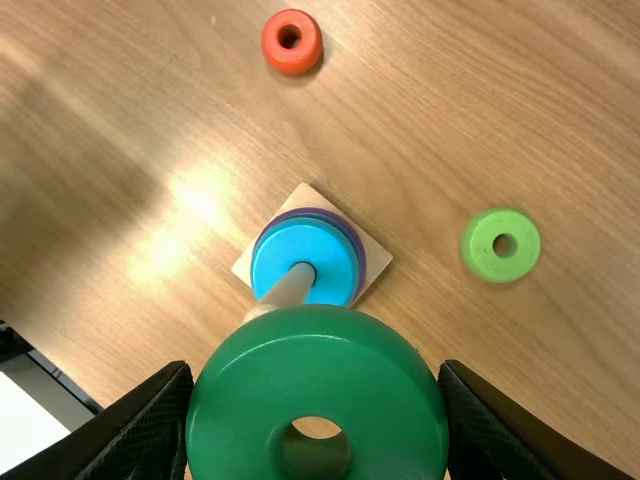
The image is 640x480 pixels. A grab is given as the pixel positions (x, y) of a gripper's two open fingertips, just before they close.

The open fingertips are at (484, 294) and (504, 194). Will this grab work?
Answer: Yes

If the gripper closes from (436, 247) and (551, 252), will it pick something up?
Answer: Yes

